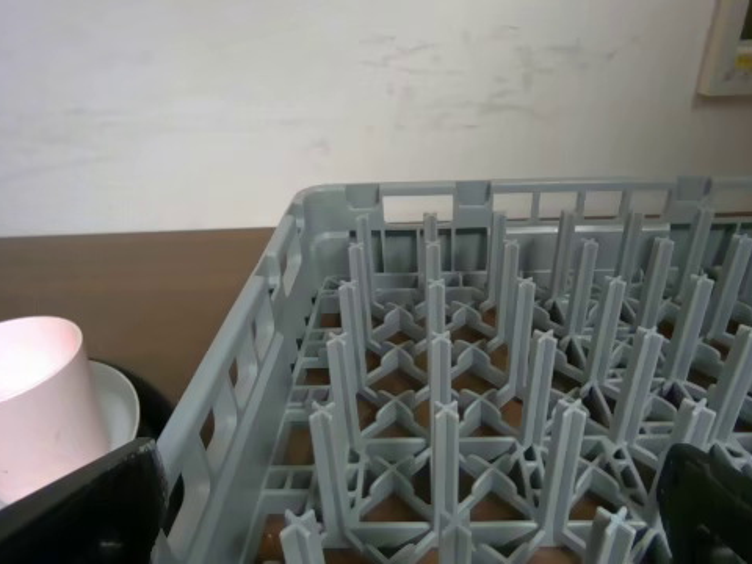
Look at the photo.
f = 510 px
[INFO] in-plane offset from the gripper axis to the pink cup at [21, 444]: 18.8 cm to the left, then 10.4 cm down
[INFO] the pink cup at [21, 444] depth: 24.6 cm
